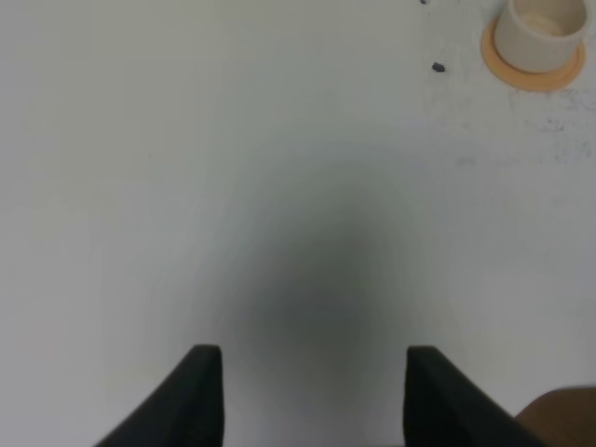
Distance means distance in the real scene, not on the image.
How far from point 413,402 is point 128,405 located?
0.207 meters

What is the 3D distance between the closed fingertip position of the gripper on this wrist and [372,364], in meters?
0.173

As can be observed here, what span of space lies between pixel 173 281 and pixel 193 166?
73 millimetres

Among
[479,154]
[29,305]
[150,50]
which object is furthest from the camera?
[150,50]

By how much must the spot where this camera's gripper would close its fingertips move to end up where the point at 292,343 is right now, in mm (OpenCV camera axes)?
(-9, 31, 171)

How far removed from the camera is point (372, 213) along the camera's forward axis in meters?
0.325

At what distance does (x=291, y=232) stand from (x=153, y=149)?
0.101 m

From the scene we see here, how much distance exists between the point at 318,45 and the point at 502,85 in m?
0.121

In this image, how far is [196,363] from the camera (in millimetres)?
108

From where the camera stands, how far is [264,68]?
368 mm

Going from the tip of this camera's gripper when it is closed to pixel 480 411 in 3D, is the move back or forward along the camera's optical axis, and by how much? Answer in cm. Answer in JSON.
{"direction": "back", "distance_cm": 3.2}

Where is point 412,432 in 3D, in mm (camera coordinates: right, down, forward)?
(22, 42, 116)

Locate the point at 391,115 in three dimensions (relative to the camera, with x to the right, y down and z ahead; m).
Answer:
(0.055, -0.069, 0.353)

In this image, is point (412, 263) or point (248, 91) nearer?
point (412, 263)

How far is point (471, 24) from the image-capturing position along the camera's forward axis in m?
0.380

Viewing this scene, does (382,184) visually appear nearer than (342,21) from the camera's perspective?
Yes

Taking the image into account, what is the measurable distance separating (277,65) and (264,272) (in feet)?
0.466

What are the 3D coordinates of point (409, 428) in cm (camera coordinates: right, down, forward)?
(2.2, 4.2, 11.8)

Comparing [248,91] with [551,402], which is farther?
[248,91]

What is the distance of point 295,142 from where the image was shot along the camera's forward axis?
1.133 ft

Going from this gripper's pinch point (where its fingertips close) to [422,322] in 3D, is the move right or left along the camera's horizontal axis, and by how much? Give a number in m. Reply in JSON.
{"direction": "right", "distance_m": 0.059}

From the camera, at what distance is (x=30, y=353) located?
0.963 feet

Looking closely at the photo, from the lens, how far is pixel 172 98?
359mm

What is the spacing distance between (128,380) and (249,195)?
0.392ft

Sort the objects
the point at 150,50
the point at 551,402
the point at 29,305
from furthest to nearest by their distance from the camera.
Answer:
the point at 150,50
the point at 29,305
the point at 551,402

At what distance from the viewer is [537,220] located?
1.055 feet

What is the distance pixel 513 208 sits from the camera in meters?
0.325
